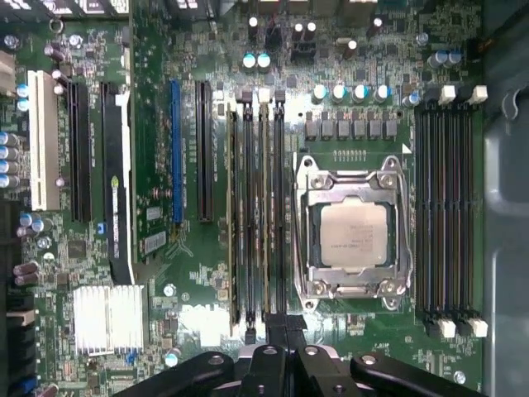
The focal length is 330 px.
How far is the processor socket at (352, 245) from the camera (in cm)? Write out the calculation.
True size ≈ 8.2 cm
Endpoints: (352, 171), (352, 297)
Apparent size = 297 − 171 = 126 px
Distance = focal length × true size / apparent size = 330 × 8.2 / 126 = 21.5 cm
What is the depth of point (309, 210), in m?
0.214
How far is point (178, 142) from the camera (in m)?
0.214
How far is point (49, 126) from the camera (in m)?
0.204
